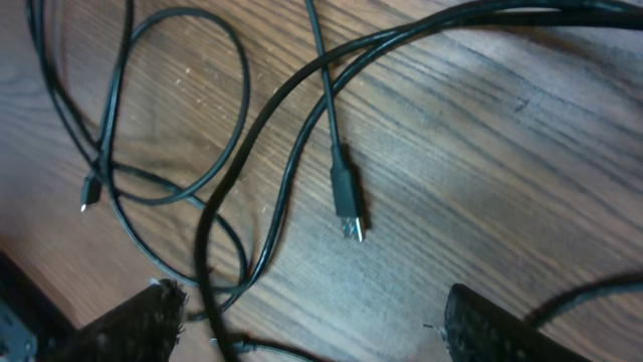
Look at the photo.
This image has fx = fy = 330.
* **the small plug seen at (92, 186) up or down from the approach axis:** Down.
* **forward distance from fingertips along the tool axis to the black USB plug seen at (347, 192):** 73 mm.
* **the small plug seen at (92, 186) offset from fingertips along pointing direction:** 154 mm.
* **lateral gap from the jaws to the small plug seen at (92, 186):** 177 mm left.
